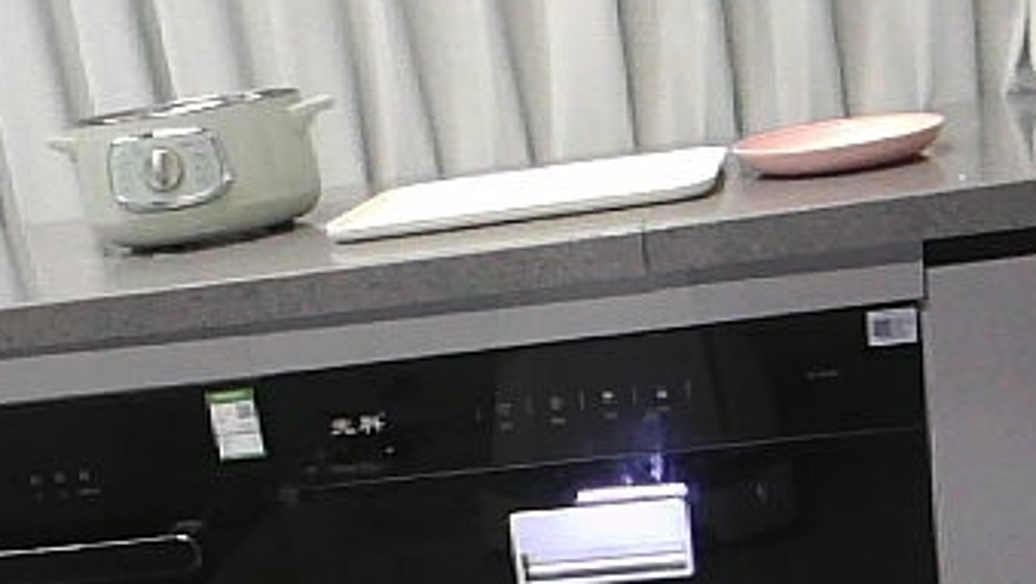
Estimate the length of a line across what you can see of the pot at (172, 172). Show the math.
Actual size ≈ 23.7 cm
Opposite edges: (81, 186), (313, 153)
Apparent size = √((313 − 81)² + (186 − 153)²) = 234 px
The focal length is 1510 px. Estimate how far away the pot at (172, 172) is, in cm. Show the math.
Distance from the camera = focal length × actual size ÷ apparent size = 1510 × 23.7 ÷ 234 = 152.9 cm
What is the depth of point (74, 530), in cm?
143.9
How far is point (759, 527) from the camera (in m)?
1.351
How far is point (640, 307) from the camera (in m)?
1.293
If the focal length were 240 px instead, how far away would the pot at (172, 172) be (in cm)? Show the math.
Distance from the camera = focal length × actual size ÷ apparent size = 240 × 23.7 ÷ 234 = 24.3 cm
